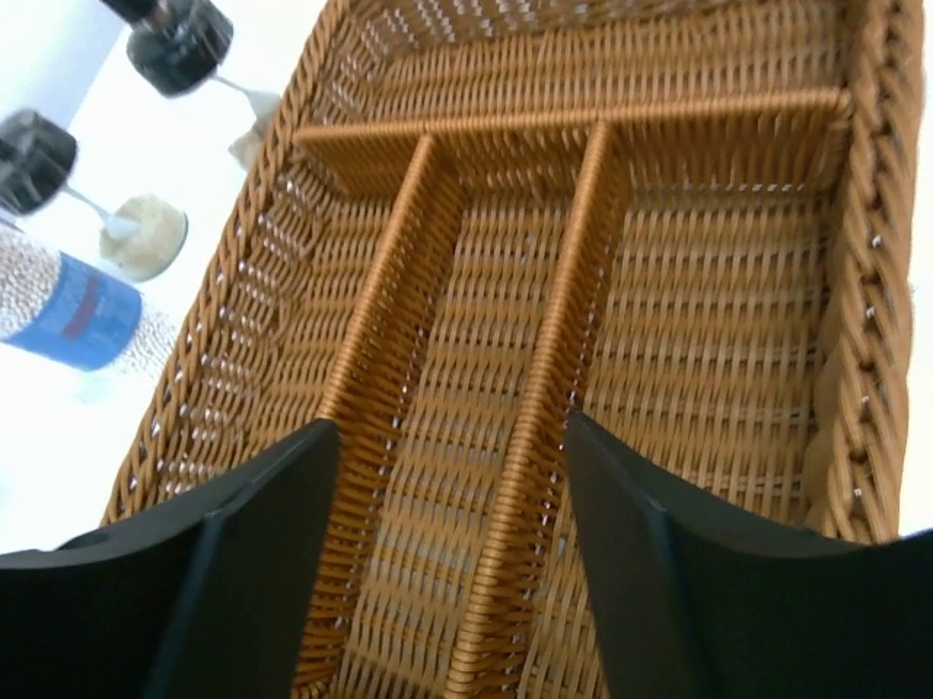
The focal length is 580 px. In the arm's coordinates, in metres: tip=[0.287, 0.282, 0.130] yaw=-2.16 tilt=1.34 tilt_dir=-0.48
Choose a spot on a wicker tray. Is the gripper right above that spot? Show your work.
Wicker tray: pixel (516, 214)
Where the gripper would land: (517, 471)
Gap right in the picture ~ -0.011 m
Gap up in the picture ~ 0.146 m
Picture right, in the arm's axes = (cos(yaw), sin(yaw)) = (cos(-2.16), sin(-2.16)) = (-0.556, -0.831)
Picture up, in the arm's axes = (-sin(yaw), cos(yaw)) = (0.831, -0.556)
Move = gap right * picture right + gap up * picture up = -0.011 * (-0.556, -0.831) + 0.146 * (0.831, -0.556) = (0.127, -0.072) m
New position = tip + move = (0.287, 0.282) + (0.127, -0.072) = (0.414, 0.210) m
Distance to move = sqrt(0.127**2 + (-0.072)**2) = 0.146 m
Lined up (within 0.02 m)? 0.146 >= 0.02, so no
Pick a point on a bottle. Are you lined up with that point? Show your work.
Bottle: pixel (180, 40)
Where the gripper would land: (517, 471)
Gap right in the picture ~ -0.161 m
Gap up in the picture ~ 0.241 m
Picture right, in the arm's axes = (cos(yaw), sin(yaw)) = (cos(-2.16), sin(-2.16)) = (-0.556, -0.831)
Picture up, in the arm's axes = (-sin(yaw), cos(yaw)) = (0.831, -0.556)
Move = gap right * picture right + gap up * picture up = -0.161 * (-0.556, -0.831) + 0.241 * (0.831, -0.556) = (0.290, 0.000) m
New position = tip + move = (0.287, 0.282) + (0.290, 0.000) = (0.577, 0.282) m
Distance to move = sqrt(0.290**2 + 0.000**2) = 0.290 m
Lined up (within 0.02 m)? 0.290 >= 0.02, so no
